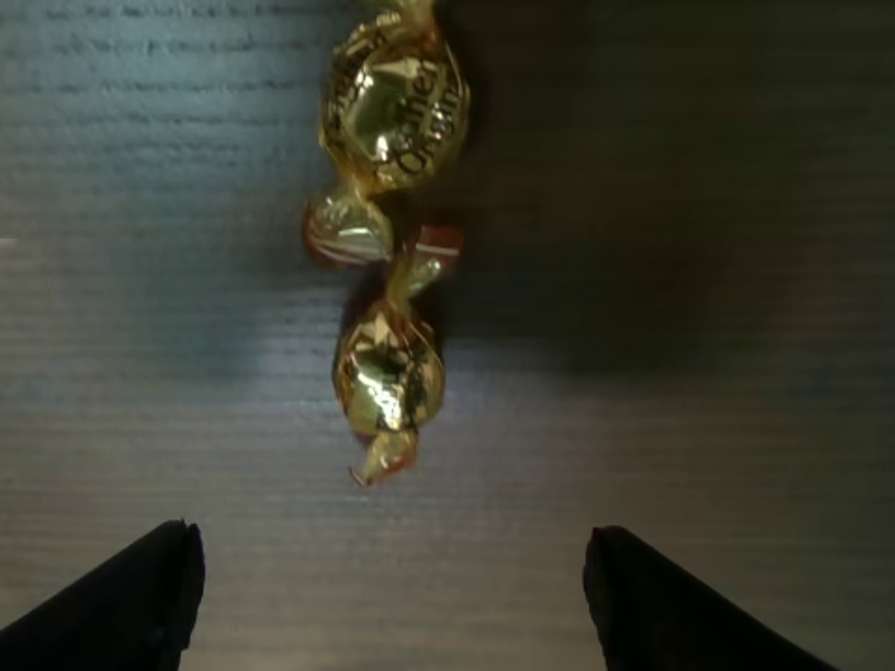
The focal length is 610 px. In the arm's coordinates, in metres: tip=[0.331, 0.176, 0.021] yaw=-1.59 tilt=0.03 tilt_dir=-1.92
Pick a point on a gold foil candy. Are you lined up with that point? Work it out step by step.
Gold foil candy: pixel (390, 373)
Going straight down, the gripper lands at: (402, 441)
Offset right in the image ≈ -0.002 m
Offset up in the image ≈ 0.016 m
Image right, in the arm's axes = (cos(yaw), sin(yaw)) = (cos(-1.59), sin(-1.59)) = (-0.019, -1.000)
Image up, in the arm's axes = (-sin(yaw), cos(yaw)) = (1.000, -0.019)
Move = offset right × image right + offset up × image up = -0.002 × (-0.019, -1.000) + 0.016 × (1.000, -0.019) = (0.016, 0.002) m
New position = tip + move = (0.331, 0.176) + (0.016, 0.002) = (0.347, 0.178) m
Length of the move = √(0.016² + 0.002²) = 0.016 m
Lined up (within 0.02 m)? 0.016 < 0.02, so yes
